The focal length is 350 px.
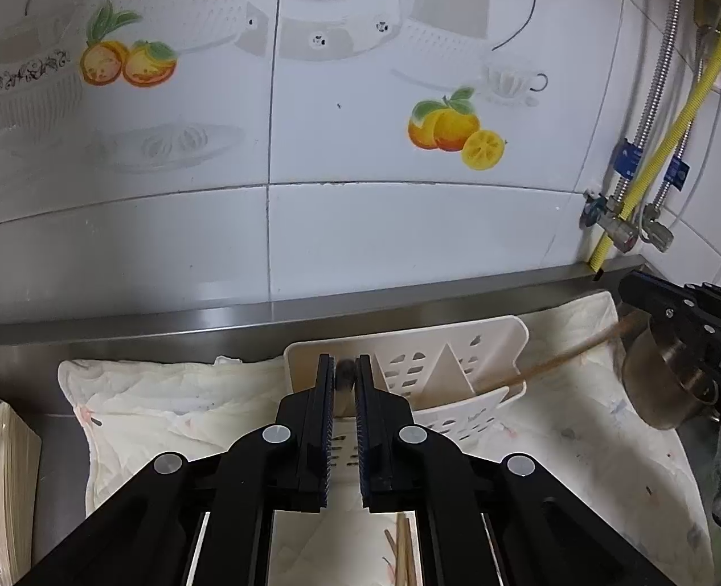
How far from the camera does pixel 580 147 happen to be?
0.298m

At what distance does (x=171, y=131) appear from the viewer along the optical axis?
18.1 centimetres

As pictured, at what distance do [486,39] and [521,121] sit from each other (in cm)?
8.5

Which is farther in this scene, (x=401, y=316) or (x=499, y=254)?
(x=499, y=254)

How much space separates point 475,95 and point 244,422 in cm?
34.9

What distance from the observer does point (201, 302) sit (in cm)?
27.7

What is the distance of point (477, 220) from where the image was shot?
1.044 feet

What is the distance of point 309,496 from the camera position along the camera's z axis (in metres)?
0.064

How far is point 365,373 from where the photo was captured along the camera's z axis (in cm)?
11.1

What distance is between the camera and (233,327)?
272mm

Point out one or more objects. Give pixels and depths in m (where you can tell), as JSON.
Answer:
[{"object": "white tiled wall", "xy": [397, 228], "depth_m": 0.295}, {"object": "brown wooden chopstick", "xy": [343, 373]}, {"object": "cream quilted cloth", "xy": [158, 416], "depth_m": 0.276}, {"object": "steel ledge", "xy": [226, 319], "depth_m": 0.277}, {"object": "cream perforated plastic utensil holder", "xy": [466, 413], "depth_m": 0.227}]

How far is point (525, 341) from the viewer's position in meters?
0.274

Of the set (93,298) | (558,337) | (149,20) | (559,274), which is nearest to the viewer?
(149,20)

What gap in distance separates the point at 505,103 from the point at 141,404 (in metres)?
0.409

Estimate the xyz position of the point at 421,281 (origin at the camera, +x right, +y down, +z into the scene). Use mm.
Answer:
(61, -11, 348)

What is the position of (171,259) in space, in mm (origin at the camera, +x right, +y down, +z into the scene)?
(-145, -24, 242)

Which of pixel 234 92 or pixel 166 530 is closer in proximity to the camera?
pixel 166 530

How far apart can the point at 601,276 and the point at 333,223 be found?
1.406 ft
